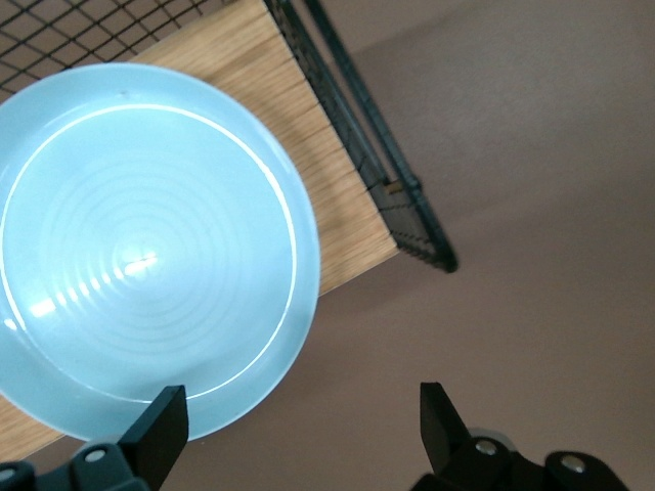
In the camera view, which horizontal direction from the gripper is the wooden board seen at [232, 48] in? Left
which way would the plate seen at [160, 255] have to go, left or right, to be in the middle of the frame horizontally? Right
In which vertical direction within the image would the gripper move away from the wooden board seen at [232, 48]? Down
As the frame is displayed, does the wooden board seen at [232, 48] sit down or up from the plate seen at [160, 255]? Up
